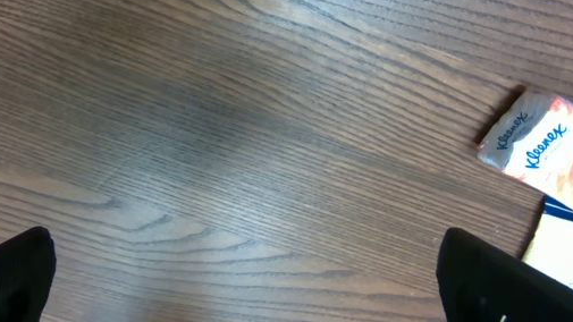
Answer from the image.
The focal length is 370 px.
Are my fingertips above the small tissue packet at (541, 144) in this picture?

No

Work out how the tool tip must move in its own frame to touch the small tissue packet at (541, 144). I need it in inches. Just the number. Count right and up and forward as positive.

[+6.7, -1.2, +4.2]

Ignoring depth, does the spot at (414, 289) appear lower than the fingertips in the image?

Yes

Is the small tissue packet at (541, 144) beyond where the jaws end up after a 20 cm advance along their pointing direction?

No

